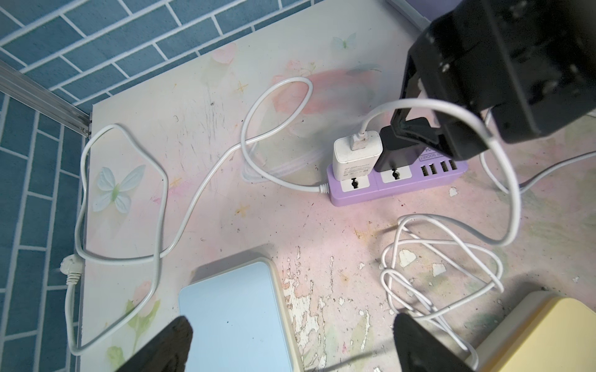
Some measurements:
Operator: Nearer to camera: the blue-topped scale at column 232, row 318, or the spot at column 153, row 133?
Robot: the blue-topped scale at column 232, row 318
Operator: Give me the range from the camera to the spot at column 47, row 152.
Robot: approximately 40.2 cm
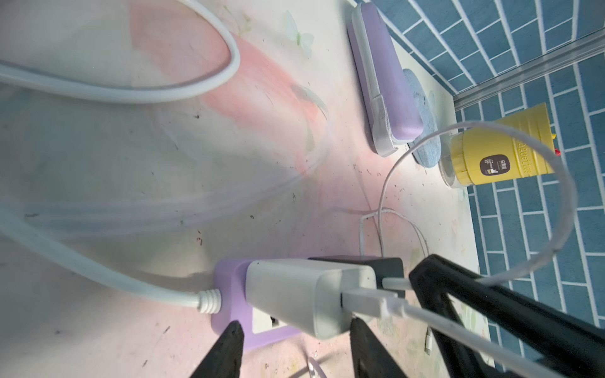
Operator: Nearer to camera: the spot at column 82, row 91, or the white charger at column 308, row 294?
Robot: the white charger at column 308, row 294
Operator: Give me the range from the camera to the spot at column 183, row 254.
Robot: approximately 13.3 cm
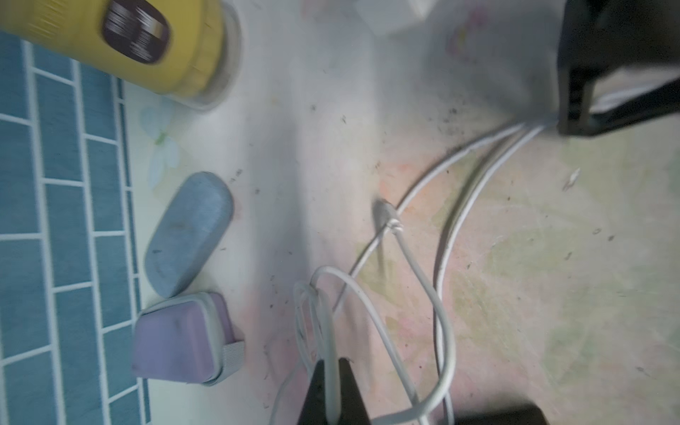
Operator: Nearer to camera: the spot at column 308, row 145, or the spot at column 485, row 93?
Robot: the spot at column 485, row 93
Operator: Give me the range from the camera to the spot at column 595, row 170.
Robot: approximately 12.4 cm
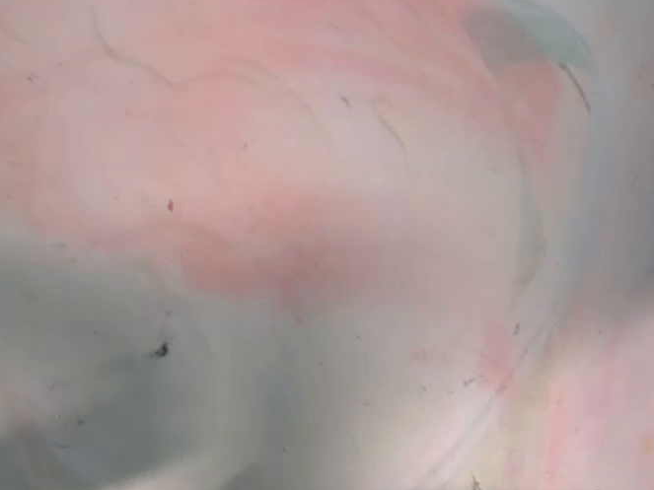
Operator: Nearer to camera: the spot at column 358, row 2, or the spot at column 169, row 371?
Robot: the spot at column 169, row 371
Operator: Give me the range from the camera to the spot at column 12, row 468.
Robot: approximately 9.7 cm
